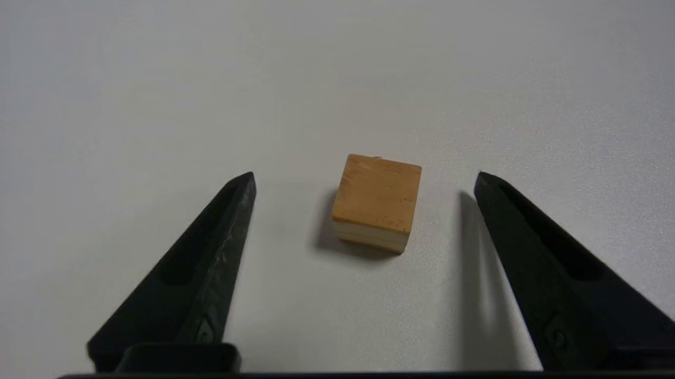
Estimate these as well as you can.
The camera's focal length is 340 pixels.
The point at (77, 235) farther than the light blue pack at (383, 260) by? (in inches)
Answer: No light blue pack visible
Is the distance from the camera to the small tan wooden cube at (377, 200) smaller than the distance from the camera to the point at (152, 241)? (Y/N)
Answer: Y
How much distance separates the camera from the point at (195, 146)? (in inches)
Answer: 6.0
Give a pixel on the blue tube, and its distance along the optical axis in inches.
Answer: Not in frame
